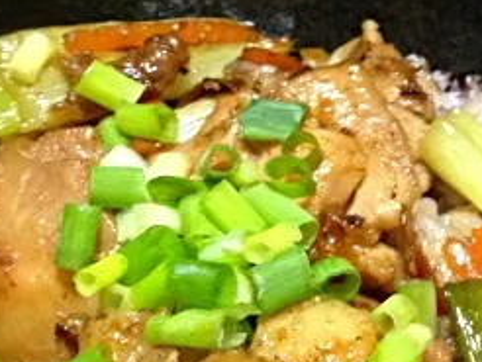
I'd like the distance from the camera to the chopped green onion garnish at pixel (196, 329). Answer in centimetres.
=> 27.4 cm
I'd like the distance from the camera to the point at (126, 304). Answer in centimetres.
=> 28.1 cm
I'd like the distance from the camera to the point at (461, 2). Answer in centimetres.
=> 33.8 cm
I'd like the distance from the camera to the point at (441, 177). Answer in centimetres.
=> 31.9 cm
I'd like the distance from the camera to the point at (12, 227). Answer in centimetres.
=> 29.0 cm
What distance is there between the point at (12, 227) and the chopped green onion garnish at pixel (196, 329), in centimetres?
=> 3.6 cm
